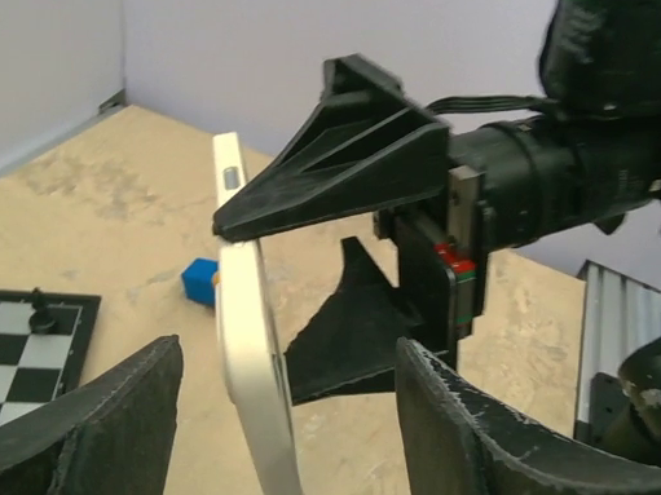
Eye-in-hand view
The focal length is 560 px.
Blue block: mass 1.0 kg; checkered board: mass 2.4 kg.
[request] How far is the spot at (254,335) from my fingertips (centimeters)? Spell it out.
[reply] one centimetre
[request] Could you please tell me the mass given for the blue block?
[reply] 1.0 kg
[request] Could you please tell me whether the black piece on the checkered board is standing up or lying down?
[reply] The black piece is standing upright.
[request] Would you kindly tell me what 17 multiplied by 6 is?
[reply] 102
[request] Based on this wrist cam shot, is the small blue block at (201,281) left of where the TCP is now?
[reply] yes
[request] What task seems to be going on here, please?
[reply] Handling a long white object
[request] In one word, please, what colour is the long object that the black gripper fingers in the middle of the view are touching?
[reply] White
